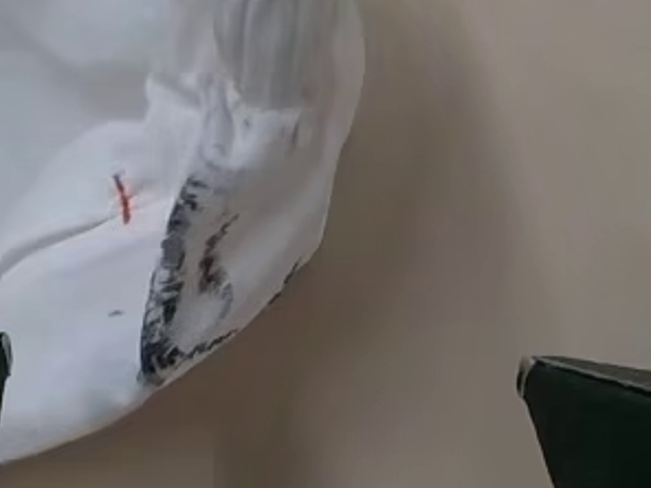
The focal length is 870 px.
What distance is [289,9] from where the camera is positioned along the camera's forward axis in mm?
98

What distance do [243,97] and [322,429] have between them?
7.5 cm

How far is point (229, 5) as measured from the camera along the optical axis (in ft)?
0.326

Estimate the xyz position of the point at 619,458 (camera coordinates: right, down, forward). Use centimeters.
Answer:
(2.8, 2.0, 8.5)

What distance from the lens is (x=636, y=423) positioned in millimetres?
82

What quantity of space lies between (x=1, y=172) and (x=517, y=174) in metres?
0.114

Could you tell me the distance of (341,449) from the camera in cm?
15.5

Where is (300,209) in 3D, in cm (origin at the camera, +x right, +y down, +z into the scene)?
(-0.4, -0.4, 11.5)

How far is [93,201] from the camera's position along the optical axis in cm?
16.6

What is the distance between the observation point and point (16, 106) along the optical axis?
0.206 meters

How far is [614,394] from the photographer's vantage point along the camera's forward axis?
8.7 centimetres

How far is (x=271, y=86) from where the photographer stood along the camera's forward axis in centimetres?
10.2

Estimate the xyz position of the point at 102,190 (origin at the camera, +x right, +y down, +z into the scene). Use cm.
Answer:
(-4.4, -1.1, 16.7)

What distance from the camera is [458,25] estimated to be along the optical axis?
0.195 meters
